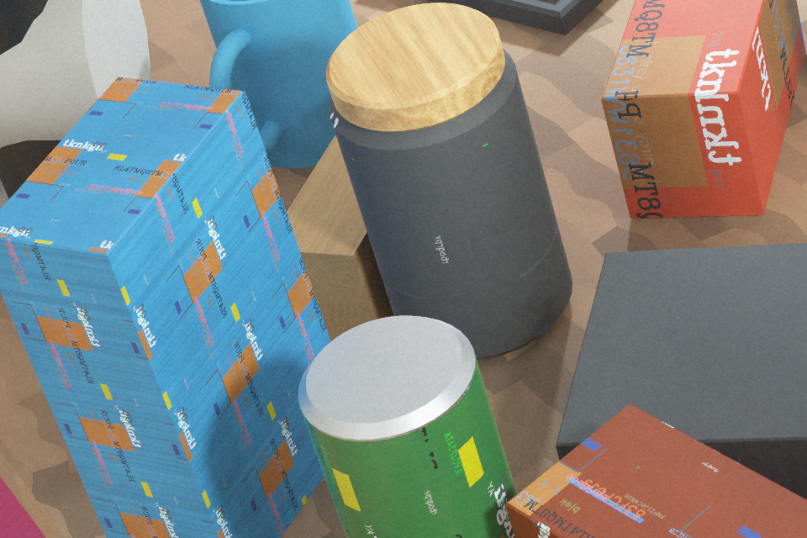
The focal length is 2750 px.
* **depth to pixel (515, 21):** 136.9cm
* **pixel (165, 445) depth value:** 105.4cm
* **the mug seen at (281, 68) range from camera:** 128.4cm
